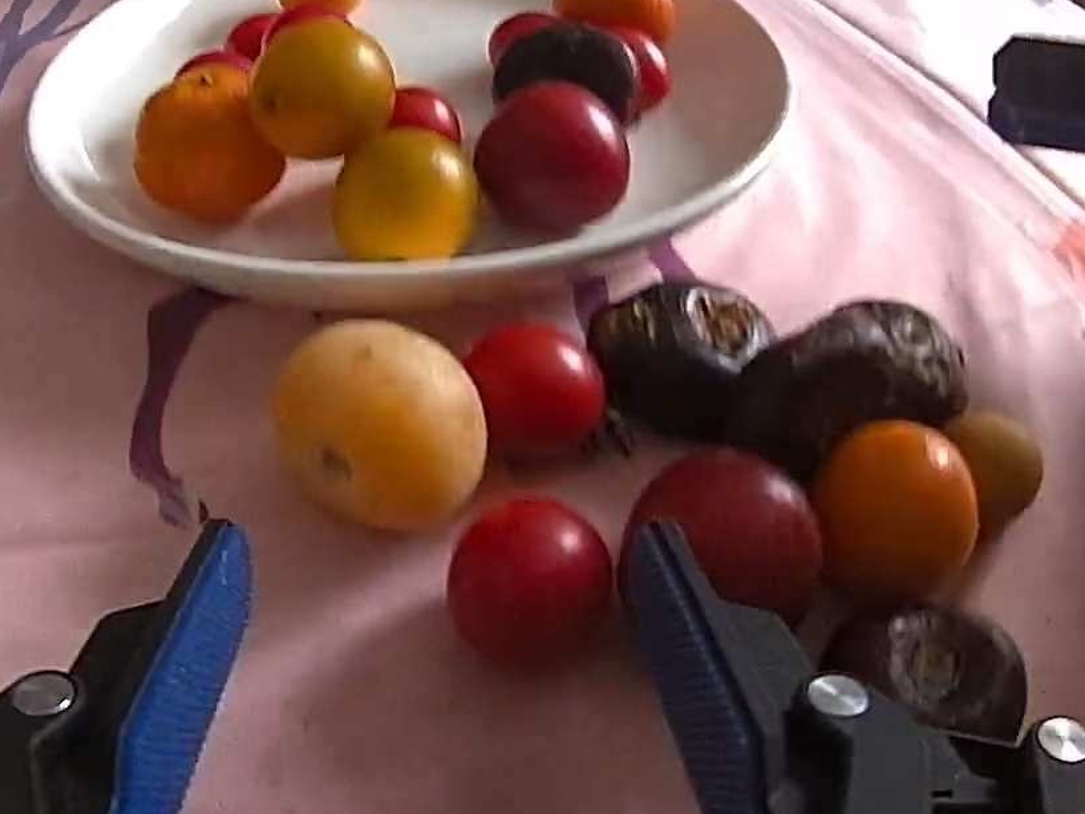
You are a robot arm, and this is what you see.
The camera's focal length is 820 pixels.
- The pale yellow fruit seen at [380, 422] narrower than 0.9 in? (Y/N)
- N
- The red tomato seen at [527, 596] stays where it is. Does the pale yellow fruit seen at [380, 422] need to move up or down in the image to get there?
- down
